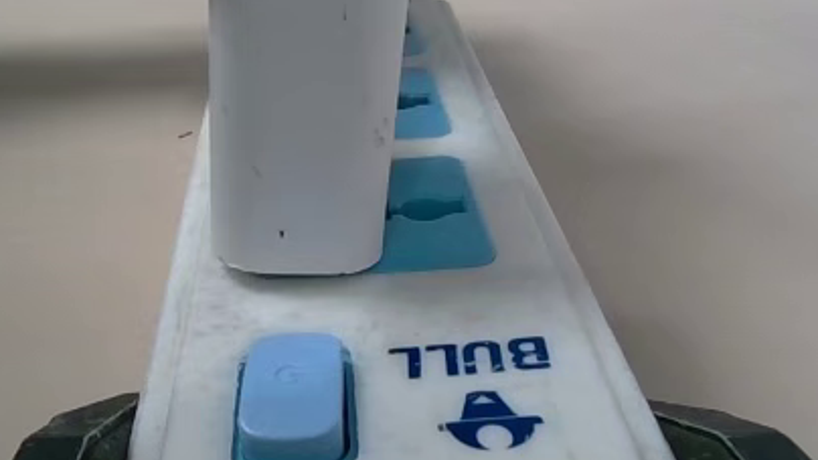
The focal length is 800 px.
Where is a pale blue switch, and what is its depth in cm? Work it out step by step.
Position in the image: (292, 430)
Edge pixels: (239, 402), (345, 402)
Size in pixels = 345 − 239 = 106 px
Real size ≈ 1.0 cm
Distance from the camera = focal length × real size ÷ size in pixels = 800 × 1.0 ÷ 106 = 7.5 cm
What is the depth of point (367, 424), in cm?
8.0
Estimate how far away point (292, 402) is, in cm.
7.8
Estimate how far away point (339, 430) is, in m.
0.08
